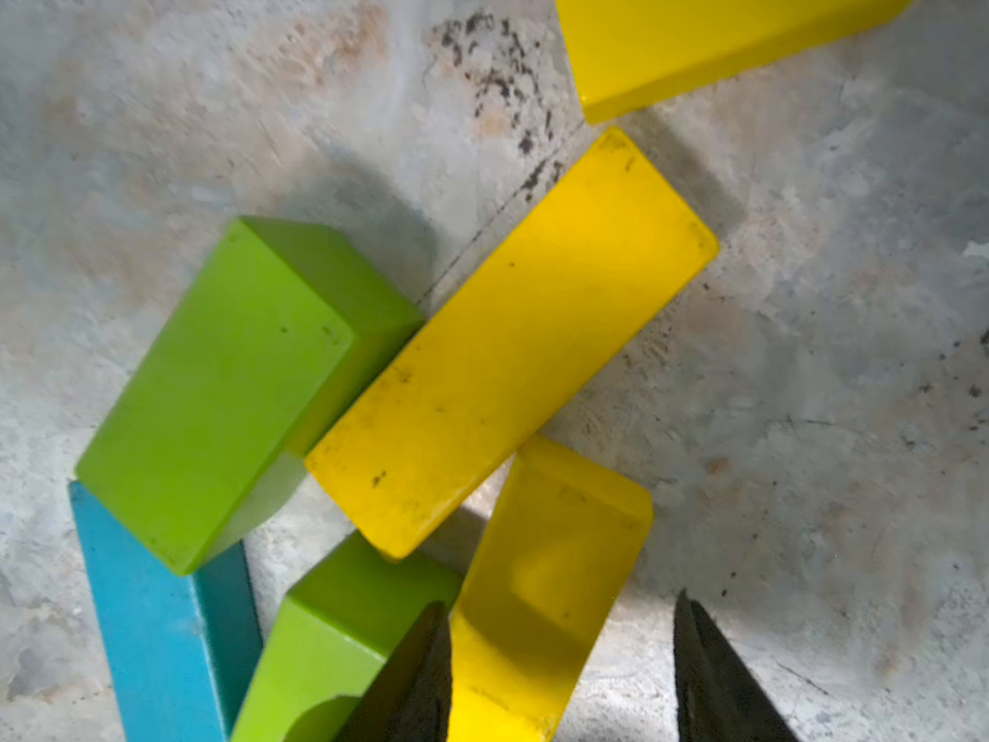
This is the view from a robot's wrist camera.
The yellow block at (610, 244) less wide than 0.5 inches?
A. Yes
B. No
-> B.
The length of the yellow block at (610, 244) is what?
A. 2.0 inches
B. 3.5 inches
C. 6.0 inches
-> B.
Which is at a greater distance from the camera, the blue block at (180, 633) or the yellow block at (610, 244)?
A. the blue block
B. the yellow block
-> A.
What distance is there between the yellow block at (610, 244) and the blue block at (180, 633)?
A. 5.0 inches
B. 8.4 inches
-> A.
